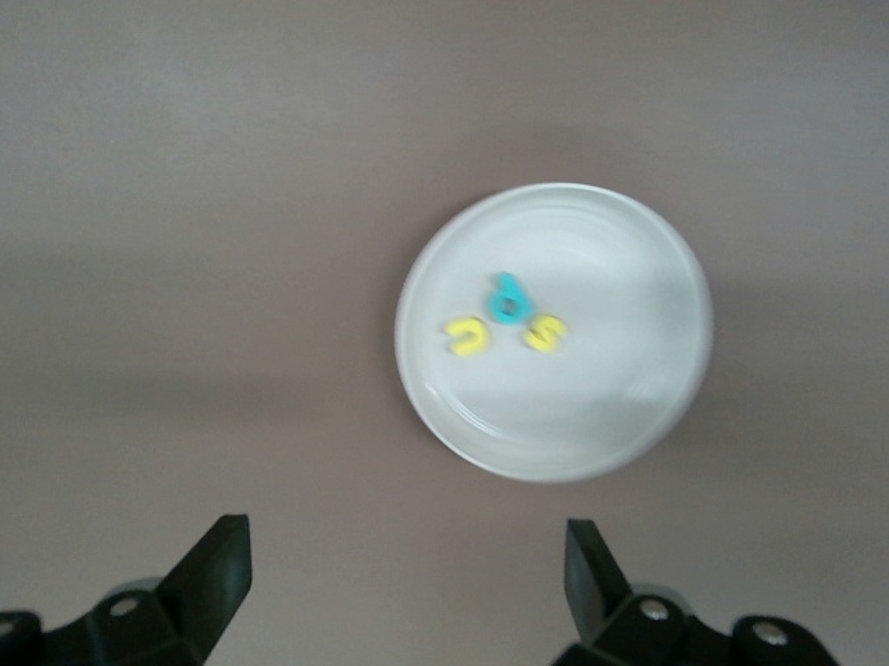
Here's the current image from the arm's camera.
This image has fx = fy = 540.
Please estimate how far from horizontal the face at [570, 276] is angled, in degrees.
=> 0 deg
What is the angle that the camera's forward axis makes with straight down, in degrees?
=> 15 deg
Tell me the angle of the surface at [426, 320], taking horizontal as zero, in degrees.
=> 20 deg
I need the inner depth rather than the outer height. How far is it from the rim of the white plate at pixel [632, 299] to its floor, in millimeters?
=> 17 mm
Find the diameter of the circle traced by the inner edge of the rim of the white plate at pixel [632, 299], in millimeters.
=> 189 mm
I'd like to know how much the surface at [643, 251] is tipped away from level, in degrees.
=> 26 deg
